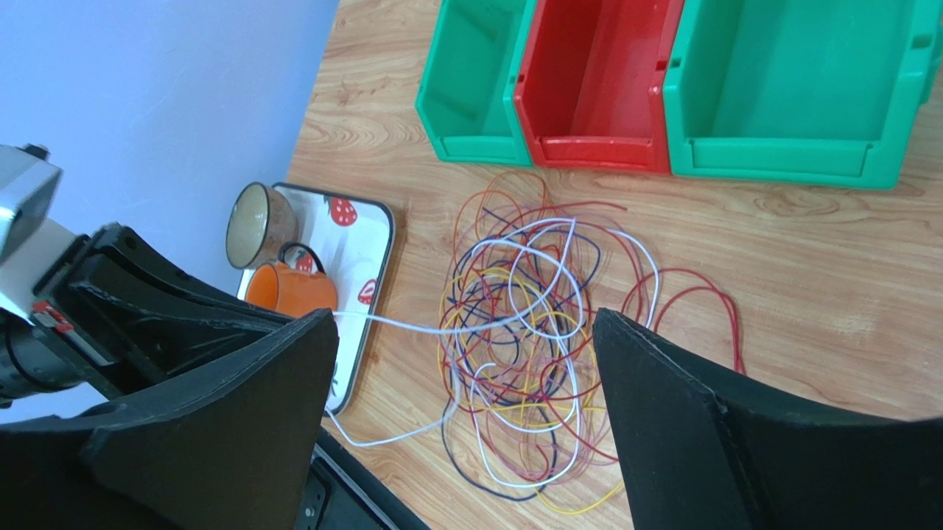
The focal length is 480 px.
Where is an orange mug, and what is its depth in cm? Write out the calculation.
Pixel: (292, 291)
Endpoints: (258, 268), (336, 292)
Size in the image = sqrt((336 - 258)^2 + (292 - 268)^2) = 82 px
True size ≈ 10.0 cm
Depth = focal length * true size / size in the image = 480 * 10.0 / 82 = 58.5 cm
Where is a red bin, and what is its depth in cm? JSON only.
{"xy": [600, 41], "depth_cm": 42.2}
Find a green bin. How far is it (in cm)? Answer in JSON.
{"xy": [800, 76], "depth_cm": 31.5}
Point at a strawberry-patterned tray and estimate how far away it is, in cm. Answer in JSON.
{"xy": [348, 229], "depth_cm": 62.5}
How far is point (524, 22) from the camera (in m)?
0.38
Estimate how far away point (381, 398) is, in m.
0.53
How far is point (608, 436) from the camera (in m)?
0.36
